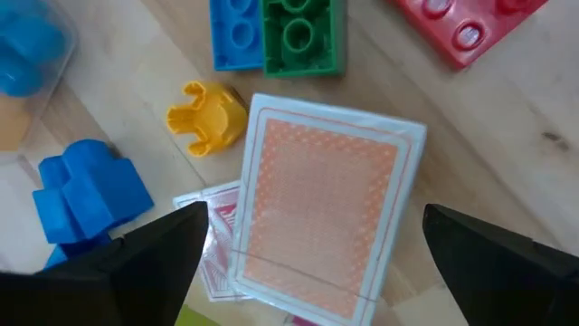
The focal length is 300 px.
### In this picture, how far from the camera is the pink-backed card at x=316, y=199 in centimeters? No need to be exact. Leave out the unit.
12

